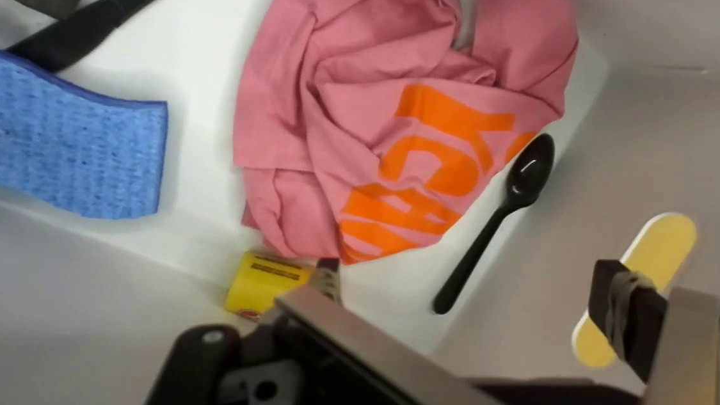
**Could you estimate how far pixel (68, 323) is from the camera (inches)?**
around 8.7 inches

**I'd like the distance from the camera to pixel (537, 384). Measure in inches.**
around 3.7 inches

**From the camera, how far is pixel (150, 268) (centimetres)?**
around 29.2 centimetres

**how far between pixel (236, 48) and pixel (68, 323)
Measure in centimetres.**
around 16.2 centimetres

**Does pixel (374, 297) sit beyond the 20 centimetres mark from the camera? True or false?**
true

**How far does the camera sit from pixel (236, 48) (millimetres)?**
around 267 millimetres

